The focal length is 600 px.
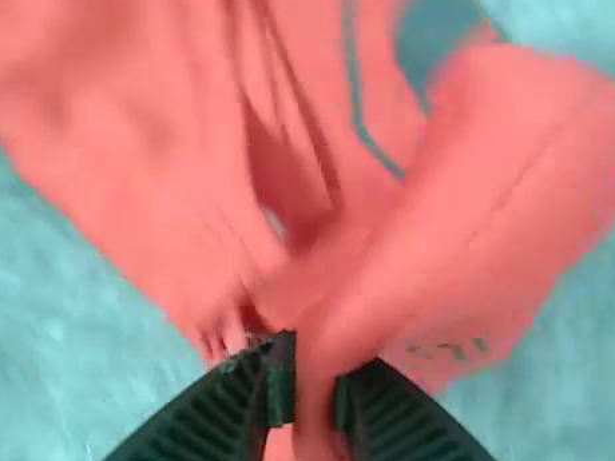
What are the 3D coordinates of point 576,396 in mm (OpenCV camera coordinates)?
(98, 60, 211)

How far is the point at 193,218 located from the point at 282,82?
1.95 inches

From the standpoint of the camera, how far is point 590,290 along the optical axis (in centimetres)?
20.1

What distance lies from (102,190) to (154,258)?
0.03 meters

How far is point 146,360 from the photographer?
0.21 m

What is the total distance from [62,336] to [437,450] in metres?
0.15

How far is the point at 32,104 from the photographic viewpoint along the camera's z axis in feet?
0.60

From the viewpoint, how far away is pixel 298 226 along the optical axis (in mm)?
190

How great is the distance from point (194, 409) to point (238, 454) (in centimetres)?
1.3

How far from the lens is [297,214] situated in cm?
19.0

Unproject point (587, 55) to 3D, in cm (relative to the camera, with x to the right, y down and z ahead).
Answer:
(8.5, -5.4, 18.1)

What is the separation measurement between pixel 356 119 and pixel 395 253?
0.07 m

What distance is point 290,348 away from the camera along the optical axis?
4.99 inches

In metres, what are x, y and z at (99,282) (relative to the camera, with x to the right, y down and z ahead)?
(-0.067, 0.017, 0.201)

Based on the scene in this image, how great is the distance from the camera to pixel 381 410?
0.348 ft

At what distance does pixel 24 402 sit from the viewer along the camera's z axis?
0.697 ft

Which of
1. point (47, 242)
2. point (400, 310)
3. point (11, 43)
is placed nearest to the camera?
point (400, 310)

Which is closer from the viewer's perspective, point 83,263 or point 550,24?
point 550,24

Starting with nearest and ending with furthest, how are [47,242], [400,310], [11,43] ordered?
[400,310]
[11,43]
[47,242]

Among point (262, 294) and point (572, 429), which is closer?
point (262, 294)

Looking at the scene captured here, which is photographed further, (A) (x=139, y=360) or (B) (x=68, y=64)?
(A) (x=139, y=360)

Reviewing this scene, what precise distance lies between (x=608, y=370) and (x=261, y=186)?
14.0 cm

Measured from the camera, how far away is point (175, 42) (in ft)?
0.59
